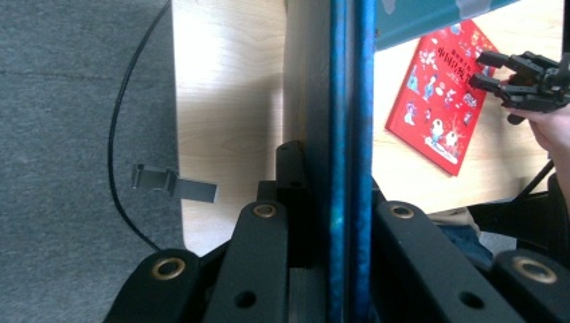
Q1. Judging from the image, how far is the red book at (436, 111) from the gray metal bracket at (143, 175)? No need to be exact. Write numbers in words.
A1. Seventeen inches.

